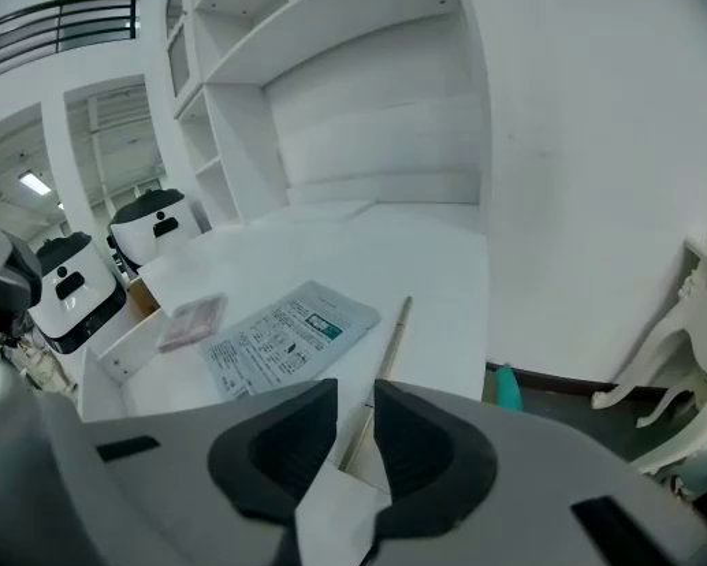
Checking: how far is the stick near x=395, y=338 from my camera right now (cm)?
17.0 cm.
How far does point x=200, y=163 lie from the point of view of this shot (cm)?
66.5 cm.
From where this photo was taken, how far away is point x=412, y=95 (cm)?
40.9 cm.
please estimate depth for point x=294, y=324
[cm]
19.9 cm.
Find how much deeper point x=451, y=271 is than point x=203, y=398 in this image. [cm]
10.4 cm.
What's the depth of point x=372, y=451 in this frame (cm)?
10.0 cm.
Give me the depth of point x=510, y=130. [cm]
34.5 cm.
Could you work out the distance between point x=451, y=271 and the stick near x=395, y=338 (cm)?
12.7 cm.
